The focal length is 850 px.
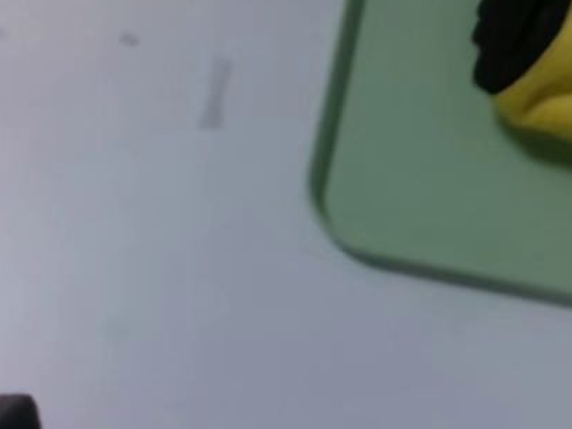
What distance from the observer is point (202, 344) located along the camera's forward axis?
35.7 cm

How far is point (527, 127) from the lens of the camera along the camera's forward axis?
1.267 ft

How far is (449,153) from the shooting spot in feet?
1.27

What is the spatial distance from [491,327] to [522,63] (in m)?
0.12

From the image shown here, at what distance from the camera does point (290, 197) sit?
1.252ft

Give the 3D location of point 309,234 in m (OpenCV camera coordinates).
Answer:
(0.010, 0.009, 0.375)

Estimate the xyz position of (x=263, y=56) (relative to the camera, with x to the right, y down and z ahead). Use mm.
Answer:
(-10, -75, 409)

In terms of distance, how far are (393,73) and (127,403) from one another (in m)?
0.19

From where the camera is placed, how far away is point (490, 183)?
1.254 ft

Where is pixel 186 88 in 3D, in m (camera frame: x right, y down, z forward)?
(-0.046, -0.059, 0.403)

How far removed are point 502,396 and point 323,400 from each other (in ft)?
0.24

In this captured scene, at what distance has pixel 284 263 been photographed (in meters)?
0.37

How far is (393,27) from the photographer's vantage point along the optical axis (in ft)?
1.35

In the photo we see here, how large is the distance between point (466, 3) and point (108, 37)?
0.569ft

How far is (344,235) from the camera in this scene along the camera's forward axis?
37.3 centimetres

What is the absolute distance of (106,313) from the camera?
363 millimetres

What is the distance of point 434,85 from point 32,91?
186 millimetres

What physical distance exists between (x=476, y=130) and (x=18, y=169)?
0.678 feet
